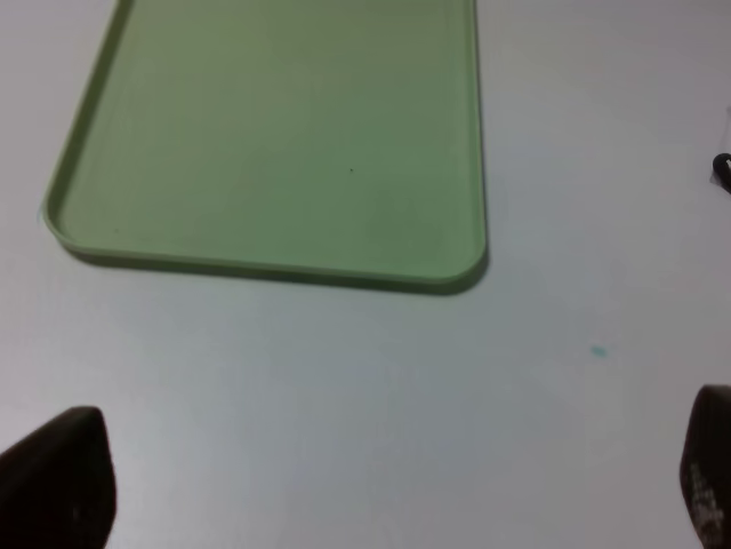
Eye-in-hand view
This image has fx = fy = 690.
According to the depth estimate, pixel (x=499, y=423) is 357 mm from the camera.
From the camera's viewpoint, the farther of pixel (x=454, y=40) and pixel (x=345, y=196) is pixel (x=454, y=40).
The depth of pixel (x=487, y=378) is 370 mm.
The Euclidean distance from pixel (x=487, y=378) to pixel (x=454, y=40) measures 258 mm.
